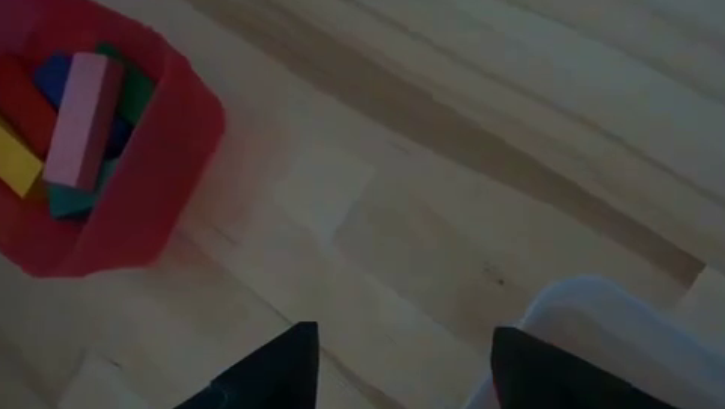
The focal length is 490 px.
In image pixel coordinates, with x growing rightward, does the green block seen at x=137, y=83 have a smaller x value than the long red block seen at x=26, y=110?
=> no
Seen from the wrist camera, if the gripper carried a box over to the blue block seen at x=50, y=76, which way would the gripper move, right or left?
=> left
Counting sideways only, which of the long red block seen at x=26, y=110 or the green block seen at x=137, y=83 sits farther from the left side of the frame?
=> the green block
